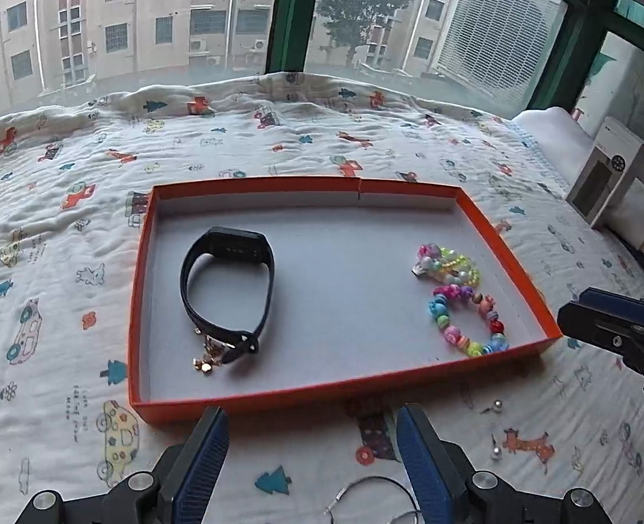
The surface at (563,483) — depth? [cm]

Its depth is about 16.8cm.

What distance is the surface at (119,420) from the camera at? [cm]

About 16.0cm from the camera.

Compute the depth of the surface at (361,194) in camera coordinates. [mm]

Estimated at 329mm.

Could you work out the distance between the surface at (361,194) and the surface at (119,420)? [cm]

~27.3cm

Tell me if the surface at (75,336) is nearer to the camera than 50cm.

Yes.

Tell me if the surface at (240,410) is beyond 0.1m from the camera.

Yes.

